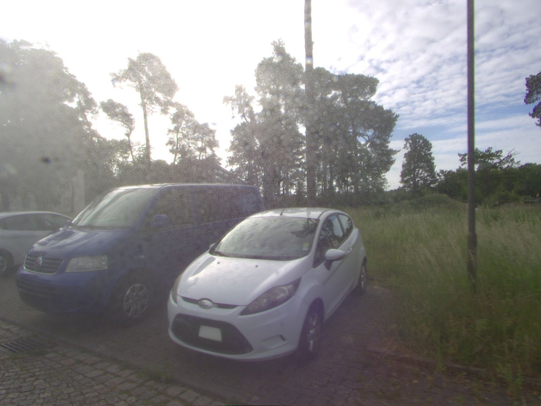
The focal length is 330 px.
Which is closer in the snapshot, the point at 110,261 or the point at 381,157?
the point at 110,261

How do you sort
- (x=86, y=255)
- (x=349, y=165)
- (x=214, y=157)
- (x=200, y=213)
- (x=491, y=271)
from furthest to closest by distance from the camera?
(x=214, y=157), (x=349, y=165), (x=200, y=213), (x=491, y=271), (x=86, y=255)

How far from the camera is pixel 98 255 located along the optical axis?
3985 millimetres

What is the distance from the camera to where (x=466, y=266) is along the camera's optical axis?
4.16 meters

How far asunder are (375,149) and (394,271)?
4174 cm

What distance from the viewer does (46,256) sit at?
4.13 m

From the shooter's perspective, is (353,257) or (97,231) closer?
(97,231)

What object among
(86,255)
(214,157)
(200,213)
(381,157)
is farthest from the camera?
(214,157)

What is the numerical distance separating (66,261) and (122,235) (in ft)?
2.35

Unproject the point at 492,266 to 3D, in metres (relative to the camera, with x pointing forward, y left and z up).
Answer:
(4.27, -2.73, -0.76)

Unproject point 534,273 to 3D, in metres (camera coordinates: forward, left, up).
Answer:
(3.61, -2.73, -0.71)

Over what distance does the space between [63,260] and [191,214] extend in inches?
76.7

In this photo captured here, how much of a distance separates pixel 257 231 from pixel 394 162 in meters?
43.2

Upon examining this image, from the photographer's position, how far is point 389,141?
46.6 m

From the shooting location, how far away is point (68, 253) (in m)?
3.96

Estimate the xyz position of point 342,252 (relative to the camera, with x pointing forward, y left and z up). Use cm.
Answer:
(445, -95, -63)

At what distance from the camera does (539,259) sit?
12.3 feet

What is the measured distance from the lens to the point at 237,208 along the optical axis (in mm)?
6434

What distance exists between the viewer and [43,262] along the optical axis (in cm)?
408

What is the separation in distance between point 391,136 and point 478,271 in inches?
1796

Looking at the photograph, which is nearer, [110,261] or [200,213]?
[110,261]

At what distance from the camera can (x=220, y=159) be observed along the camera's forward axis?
202 feet

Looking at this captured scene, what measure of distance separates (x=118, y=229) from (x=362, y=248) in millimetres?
3761
